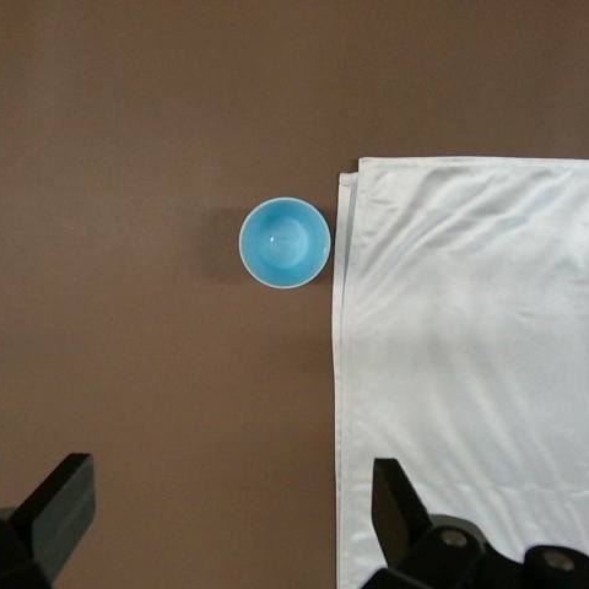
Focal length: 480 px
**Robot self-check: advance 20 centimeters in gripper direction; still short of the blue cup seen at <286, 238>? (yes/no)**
Yes.

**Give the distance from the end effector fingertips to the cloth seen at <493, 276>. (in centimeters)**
41 centimeters, roughly.

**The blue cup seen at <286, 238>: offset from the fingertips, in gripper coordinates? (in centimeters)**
It's 3 centimeters right, 10 centimeters up and 33 centimeters forward.

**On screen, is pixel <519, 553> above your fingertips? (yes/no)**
No.

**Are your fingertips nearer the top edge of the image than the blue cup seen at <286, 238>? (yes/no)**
No.

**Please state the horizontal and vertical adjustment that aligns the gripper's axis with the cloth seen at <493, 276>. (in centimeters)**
The alignment correction needed for the cloth seen at <493, 276> in the tool frame is 24 centimeters right and 6 centimeters up.

